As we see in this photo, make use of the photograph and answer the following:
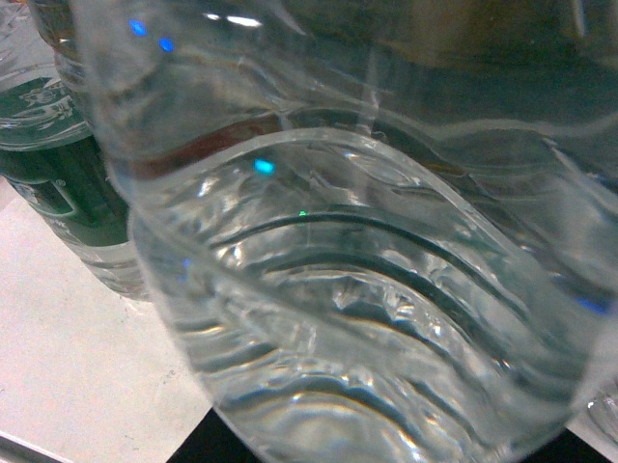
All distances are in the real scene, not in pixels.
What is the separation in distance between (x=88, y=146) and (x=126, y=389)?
12.7 centimetres

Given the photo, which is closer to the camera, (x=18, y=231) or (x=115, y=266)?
(x=115, y=266)

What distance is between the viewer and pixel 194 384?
200 mm

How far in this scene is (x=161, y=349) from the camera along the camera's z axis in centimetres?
21.1

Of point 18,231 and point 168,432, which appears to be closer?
point 168,432

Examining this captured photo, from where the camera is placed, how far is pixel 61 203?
154mm

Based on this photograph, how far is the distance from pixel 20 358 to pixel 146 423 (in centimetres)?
8.5

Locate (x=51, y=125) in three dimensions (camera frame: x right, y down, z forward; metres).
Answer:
(-0.090, -0.039, 0.130)

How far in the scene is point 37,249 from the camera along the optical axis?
0.26 meters

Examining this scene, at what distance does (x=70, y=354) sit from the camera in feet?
0.69

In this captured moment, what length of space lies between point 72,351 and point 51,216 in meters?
0.09

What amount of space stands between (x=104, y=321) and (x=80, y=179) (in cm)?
10.6

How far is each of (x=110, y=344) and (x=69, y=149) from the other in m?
0.12

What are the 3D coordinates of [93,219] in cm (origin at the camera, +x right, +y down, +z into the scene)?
(-9.5, -0.9, 16.4)

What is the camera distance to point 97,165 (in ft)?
0.48

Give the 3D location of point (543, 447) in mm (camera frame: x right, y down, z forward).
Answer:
(41, 38, 69)

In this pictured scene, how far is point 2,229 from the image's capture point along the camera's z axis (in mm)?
266

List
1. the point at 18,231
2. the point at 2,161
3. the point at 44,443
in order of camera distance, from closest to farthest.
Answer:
the point at 2,161, the point at 44,443, the point at 18,231

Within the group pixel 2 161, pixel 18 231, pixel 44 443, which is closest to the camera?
pixel 2 161

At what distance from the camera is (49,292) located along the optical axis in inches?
9.22

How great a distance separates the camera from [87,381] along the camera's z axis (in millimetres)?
201

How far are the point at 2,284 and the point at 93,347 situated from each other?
0.08 metres

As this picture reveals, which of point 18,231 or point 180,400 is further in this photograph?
point 18,231
